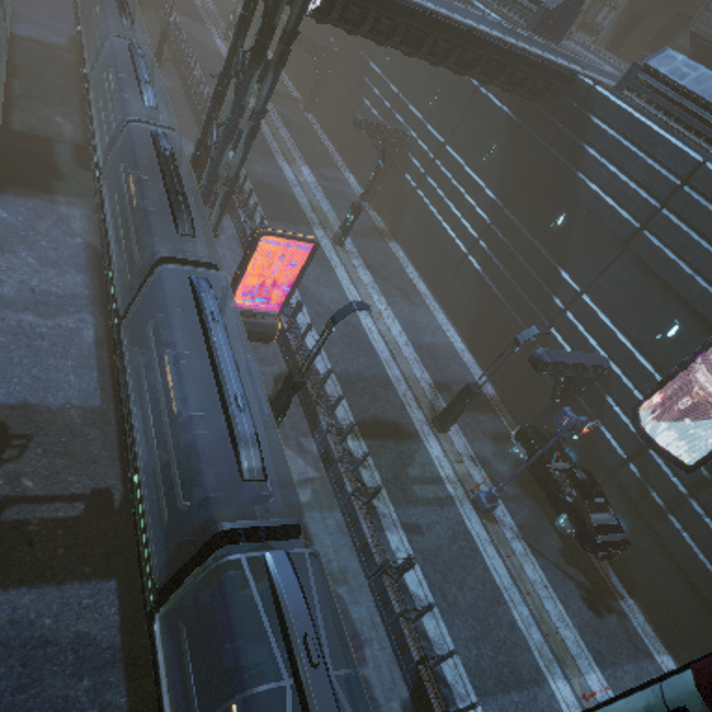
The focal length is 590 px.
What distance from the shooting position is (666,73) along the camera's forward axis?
77.6 feet

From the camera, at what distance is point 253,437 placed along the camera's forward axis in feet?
41.2

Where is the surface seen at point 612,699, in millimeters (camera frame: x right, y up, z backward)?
(3762, -5191, -10061)

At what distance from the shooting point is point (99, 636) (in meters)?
14.1

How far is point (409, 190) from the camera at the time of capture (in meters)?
34.3

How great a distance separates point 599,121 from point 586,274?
20.0 ft

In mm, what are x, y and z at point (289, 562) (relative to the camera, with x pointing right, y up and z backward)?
(-1316, -3768, -11073)

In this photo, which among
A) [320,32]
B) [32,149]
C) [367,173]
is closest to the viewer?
[32,149]

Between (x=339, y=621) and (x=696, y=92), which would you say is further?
(x=696, y=92)

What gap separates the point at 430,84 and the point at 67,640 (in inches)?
1254

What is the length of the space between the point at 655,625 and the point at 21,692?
2014 cm

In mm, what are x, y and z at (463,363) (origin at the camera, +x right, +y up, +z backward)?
(4769, -262, -29082)

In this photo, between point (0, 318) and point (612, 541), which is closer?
point (0, 318)

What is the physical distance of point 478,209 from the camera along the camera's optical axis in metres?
30.1

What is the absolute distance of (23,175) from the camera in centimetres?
2478

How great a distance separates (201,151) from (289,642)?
832 inches

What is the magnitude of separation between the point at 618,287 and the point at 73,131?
2701cm

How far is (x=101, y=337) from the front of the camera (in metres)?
20.6

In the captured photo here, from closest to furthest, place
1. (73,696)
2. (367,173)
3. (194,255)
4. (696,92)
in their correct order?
(73,696) < (194,255) < (696,92) < (367,173)

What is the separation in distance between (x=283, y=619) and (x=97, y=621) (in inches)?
274

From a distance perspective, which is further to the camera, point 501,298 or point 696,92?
point 501,298

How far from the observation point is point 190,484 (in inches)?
519

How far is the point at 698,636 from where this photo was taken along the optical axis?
2159 cm
